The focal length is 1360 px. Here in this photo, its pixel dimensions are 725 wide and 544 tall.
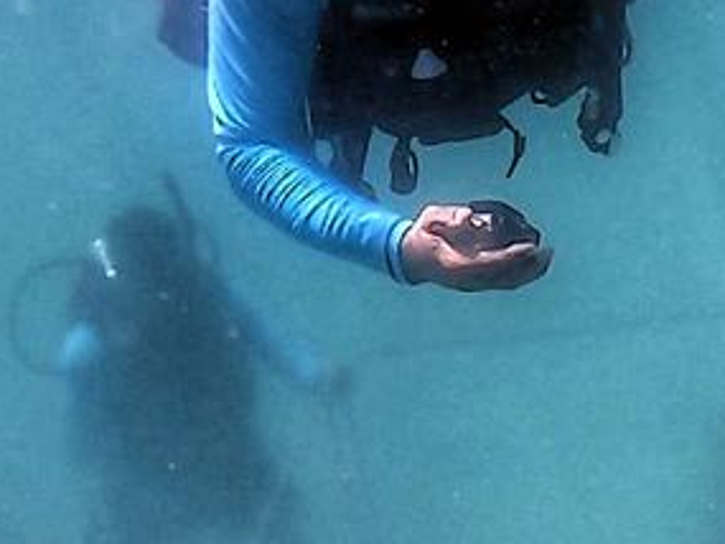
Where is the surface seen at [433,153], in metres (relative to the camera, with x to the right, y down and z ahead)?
(1.14, -1.74, 20.74)

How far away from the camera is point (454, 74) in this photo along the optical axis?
325 cm

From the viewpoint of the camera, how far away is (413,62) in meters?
3.20

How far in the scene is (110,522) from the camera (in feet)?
26.0

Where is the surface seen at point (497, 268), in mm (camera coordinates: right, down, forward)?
(242, -7, 2409)

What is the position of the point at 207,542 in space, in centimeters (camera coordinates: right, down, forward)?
(-88, 162, 839)

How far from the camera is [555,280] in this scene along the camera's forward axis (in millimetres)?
27395

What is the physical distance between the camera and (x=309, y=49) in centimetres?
322

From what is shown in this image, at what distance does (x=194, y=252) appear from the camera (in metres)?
7.37

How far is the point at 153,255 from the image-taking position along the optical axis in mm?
7306

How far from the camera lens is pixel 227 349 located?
7.51m

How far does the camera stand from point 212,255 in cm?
772

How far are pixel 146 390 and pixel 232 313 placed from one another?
590 mm
